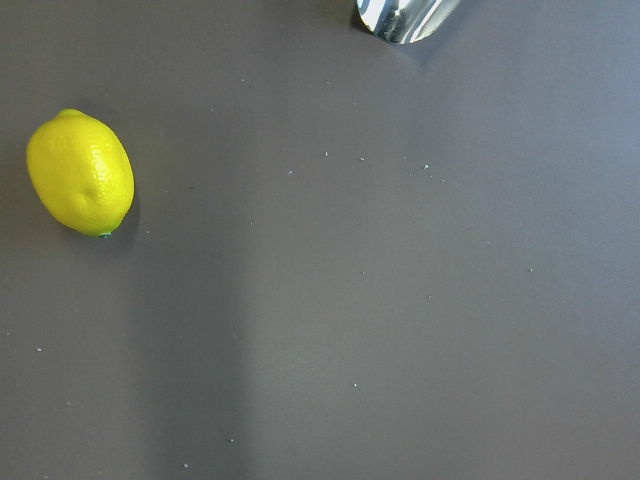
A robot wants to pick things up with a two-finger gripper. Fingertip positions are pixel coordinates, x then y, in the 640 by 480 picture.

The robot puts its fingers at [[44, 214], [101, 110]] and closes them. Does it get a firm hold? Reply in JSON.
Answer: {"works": true}

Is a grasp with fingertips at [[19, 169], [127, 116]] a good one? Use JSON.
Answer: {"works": true}

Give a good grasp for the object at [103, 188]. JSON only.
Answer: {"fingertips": [[30, 184], [141, 162]]}

